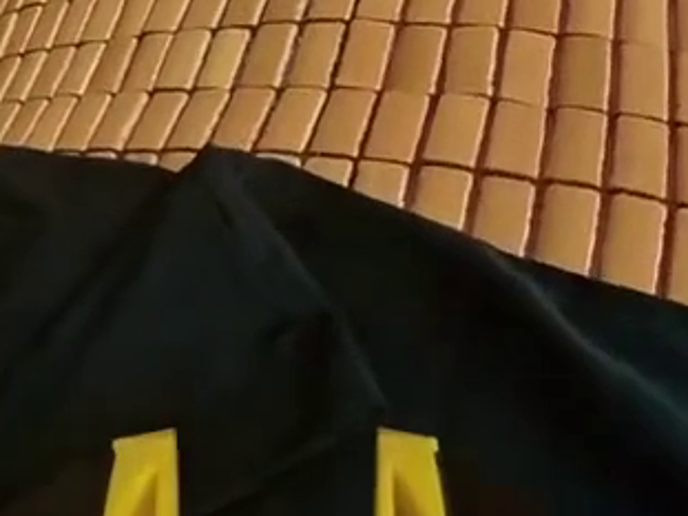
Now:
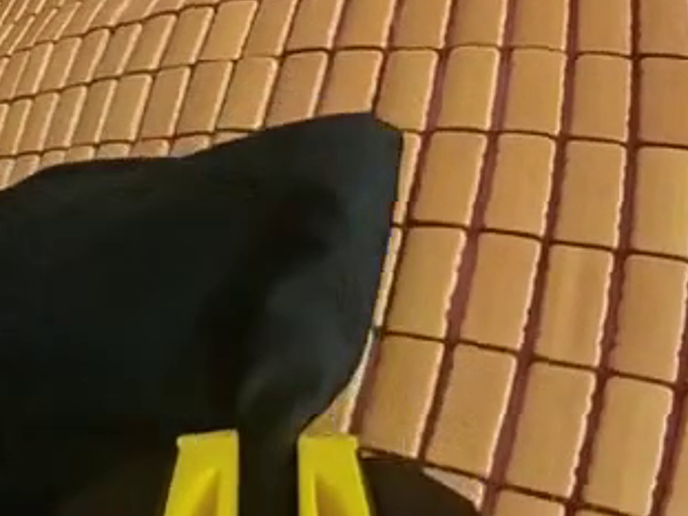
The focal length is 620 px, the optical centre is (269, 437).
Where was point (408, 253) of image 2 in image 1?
out of view
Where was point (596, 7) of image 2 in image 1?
out of view
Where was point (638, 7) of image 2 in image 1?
out of view
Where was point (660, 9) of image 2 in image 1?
out of view
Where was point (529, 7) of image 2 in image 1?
[624, 239]
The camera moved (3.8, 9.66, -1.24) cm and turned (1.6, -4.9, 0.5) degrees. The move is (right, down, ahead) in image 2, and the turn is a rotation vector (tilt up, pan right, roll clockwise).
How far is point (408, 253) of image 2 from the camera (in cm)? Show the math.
Same point in image 1: out of view, so can't triangulate
Depth by eye ≈ 19.7 cm
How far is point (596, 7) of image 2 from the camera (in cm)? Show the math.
Same point in image 1: out of view, so can't triangulate
Depth by eye ≈ 17.5 cm
